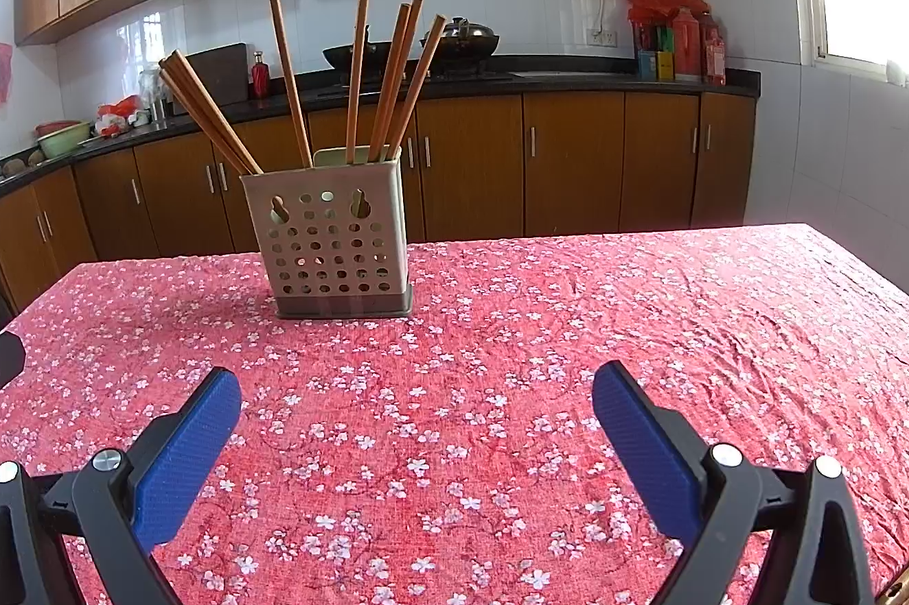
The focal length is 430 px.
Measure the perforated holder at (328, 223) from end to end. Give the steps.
Actual size ~ 15.2 cm
Edge pixels: (318, 151), (334, 317)
Apparent size = sqrt((334 - 318)**2 + (317 - 151)**2) = 167 px
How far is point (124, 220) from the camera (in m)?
1.49
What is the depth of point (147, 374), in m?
0.30
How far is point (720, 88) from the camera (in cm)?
133.7
